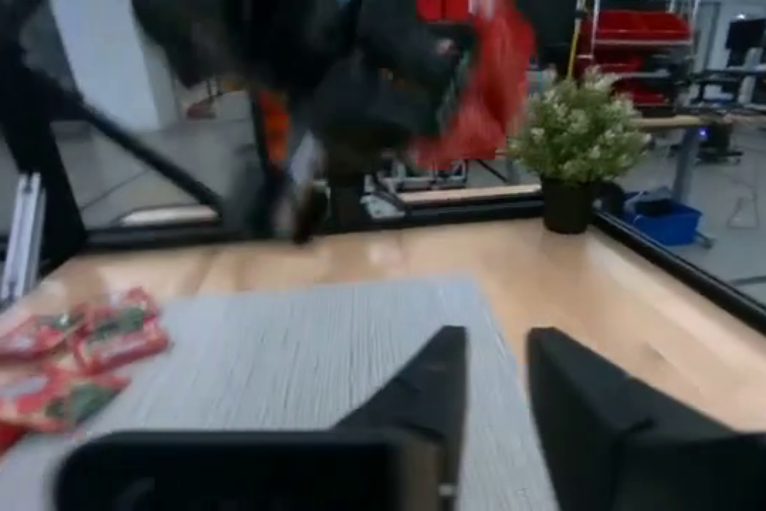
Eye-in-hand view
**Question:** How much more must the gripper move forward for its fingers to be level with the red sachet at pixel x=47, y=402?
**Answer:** Approximately 177 mm.

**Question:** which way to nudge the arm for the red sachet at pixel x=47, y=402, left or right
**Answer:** Left.

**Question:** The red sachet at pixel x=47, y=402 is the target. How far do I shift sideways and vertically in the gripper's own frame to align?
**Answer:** Left: 306 mm, down: 160 mm.

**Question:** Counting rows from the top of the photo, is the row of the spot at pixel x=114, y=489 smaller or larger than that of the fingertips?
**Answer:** Larger.

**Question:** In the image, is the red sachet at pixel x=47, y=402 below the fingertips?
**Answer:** Yes.

